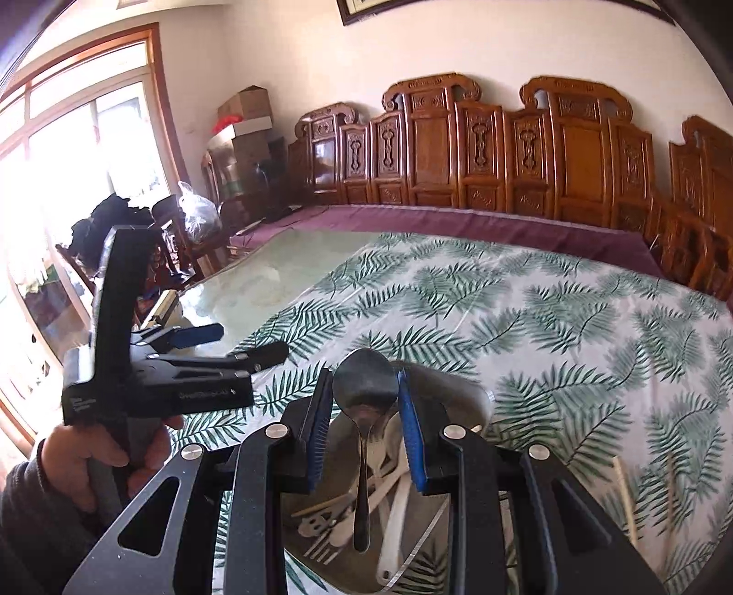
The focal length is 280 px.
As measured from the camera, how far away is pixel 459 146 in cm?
106.7

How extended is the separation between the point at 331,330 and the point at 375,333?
71mm

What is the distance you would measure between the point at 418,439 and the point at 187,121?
7.898 feet

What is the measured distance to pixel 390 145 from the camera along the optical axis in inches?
50.03

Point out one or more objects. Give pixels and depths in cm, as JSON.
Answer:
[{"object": "metal tray", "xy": [481, 398], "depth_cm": 23.0}, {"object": "metal fork", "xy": [324, 544], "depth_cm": 17.8}, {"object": "metal spoon", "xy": [364, 385], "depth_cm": 11.8}]

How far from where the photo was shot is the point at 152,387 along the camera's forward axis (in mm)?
107

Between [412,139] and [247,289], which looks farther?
[412,139]

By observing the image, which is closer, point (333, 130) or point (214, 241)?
point (333, 130)

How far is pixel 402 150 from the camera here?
124.3cm

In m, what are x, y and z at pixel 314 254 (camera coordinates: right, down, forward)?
(-0.129, -0.140, 0.705)

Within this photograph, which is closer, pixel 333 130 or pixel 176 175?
pixel 333 130

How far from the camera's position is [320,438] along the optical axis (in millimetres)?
87

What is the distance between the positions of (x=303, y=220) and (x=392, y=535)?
1.48 m

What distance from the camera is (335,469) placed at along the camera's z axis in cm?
24.1

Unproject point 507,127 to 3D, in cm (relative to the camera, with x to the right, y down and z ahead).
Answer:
(60.3, -76.7, 90.1)

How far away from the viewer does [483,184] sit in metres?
1.07

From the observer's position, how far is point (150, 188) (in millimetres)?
1929

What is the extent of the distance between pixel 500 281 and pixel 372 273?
0.25m
